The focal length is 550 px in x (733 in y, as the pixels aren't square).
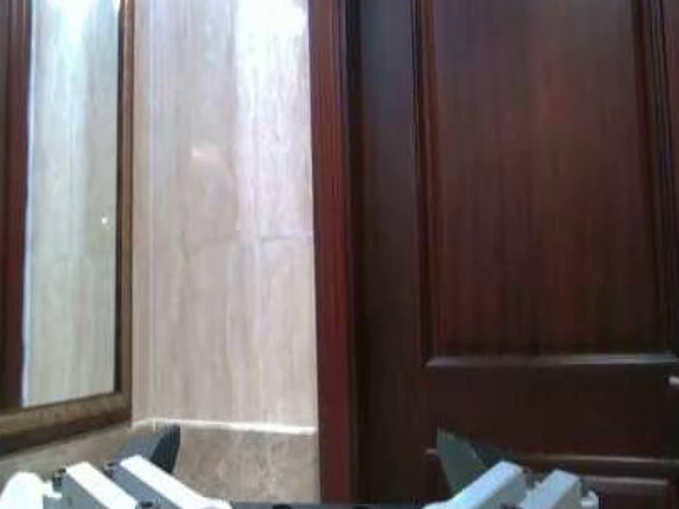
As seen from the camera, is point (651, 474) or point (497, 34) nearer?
point (651, 474)

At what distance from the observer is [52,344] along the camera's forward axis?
3.997 feet

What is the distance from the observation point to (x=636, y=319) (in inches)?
40.83

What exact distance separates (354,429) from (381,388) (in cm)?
11.9

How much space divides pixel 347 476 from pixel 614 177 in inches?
25.28

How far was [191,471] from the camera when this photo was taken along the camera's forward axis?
110.0cm

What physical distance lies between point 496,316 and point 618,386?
0.224 meters

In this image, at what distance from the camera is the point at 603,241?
1.058 m

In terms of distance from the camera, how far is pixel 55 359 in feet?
3.986

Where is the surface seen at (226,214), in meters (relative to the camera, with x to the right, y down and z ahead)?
(-0.245, -0.065, 1.151)

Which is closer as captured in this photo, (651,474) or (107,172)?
(651,474)

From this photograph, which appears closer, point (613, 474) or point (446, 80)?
point (613, 474)

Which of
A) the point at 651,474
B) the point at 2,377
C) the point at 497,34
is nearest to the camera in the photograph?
the point at 651,474

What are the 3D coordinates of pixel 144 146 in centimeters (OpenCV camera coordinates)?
(-44.6, -18.6, 120.5)

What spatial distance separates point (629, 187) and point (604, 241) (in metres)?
0.084

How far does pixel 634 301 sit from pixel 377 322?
46.4 centimetres

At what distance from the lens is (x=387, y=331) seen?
113.8 cm

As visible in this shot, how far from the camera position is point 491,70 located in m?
1.130

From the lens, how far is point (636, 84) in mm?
1064

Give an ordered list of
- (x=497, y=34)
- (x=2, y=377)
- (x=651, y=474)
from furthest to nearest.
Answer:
(x=2, y=377) → (x=497, y=34) → (x=651, y=474)

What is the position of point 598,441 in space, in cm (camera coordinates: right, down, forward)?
(46.3, 25.4, 103.8)

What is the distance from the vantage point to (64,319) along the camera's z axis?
1219mm

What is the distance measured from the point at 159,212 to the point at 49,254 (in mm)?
304
